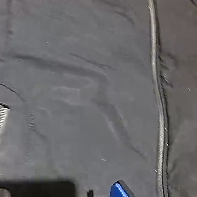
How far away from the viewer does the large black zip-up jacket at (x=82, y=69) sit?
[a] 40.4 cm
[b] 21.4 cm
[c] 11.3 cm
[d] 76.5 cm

b

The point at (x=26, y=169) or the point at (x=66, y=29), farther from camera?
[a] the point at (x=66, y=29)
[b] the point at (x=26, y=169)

a

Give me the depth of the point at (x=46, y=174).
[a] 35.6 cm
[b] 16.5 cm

b

